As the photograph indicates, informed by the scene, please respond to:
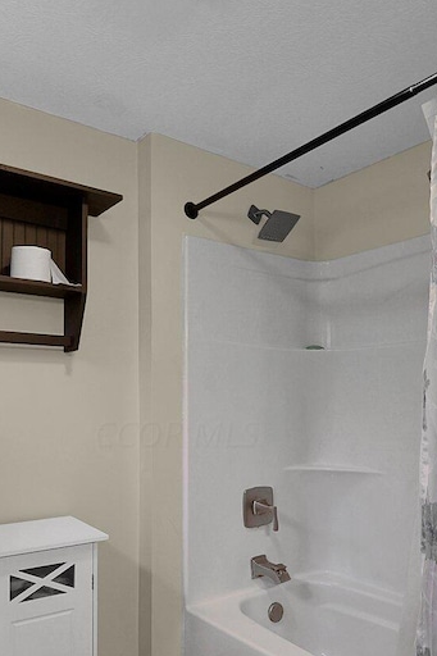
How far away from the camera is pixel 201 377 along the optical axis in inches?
93.9

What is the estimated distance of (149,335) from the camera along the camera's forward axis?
226cm

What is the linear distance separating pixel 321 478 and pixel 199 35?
1.94m

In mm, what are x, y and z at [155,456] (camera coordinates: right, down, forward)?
(-260, 538, 2195)

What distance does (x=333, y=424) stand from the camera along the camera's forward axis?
277 cm

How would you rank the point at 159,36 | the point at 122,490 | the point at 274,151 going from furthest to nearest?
1. the point at 274,151
2. the point at 122,490
3. the point at 159,36

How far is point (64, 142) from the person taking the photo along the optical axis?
2.25 m

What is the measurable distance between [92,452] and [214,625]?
84 cm

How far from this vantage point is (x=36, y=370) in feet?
6.60

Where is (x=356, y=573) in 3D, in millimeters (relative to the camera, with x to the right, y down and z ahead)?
(676, 1195, 2539)

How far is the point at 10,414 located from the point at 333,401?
159cm

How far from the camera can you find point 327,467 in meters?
2.67

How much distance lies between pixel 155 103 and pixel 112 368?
3.24 ft

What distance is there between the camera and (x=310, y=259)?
301 cm

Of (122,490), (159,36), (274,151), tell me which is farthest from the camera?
(274,151)

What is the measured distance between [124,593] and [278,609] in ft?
2.36

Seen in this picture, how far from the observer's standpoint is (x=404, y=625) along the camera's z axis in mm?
1445

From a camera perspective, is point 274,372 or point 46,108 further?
point 274,372

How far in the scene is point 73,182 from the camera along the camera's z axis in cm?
208

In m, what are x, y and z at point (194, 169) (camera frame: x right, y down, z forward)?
(-0.11, -0.65, 2.51)

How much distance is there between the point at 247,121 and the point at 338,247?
2.82 feet

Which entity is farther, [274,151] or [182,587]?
[274,151]

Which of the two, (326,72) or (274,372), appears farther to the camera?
(274,372)
